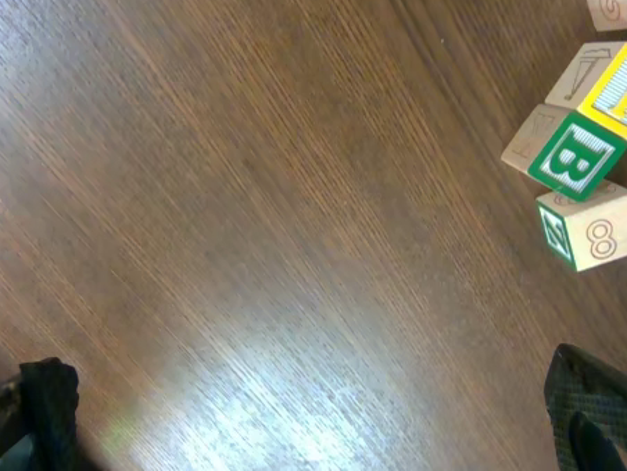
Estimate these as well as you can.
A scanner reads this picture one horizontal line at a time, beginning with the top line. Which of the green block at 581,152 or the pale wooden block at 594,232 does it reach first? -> the green block
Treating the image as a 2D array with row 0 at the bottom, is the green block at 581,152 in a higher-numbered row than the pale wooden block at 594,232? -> yes
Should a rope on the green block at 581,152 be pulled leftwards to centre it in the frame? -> yes
